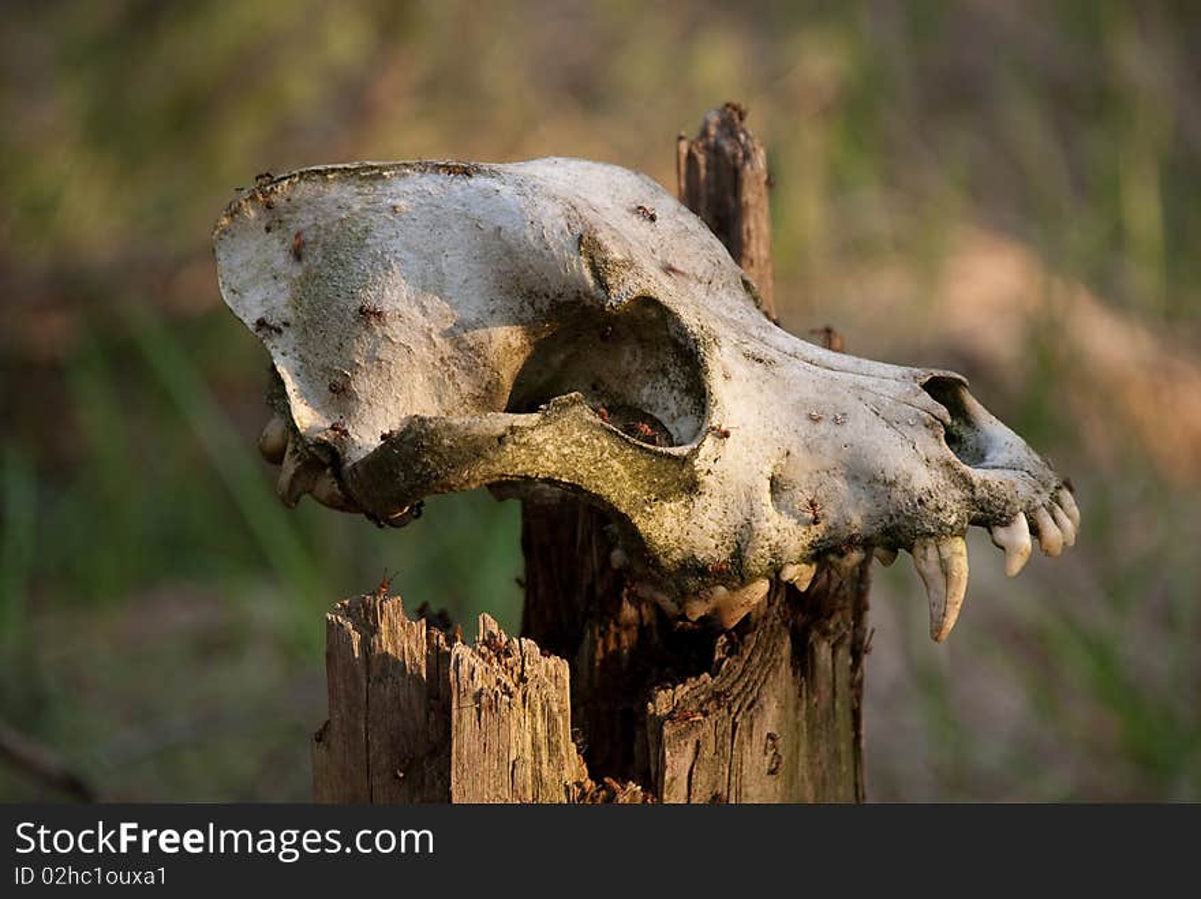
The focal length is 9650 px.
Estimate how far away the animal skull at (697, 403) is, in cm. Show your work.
Edge pixels: (213, 256), (1078, 511)
True size ≈ 21.7 cm
Size in pixels = √((1078 - 213)² + (511 - 256)²) = 902 px
Depth = focal length × true size / size in pixels = 9650 × 21.7 / 902 = 232.2 cm
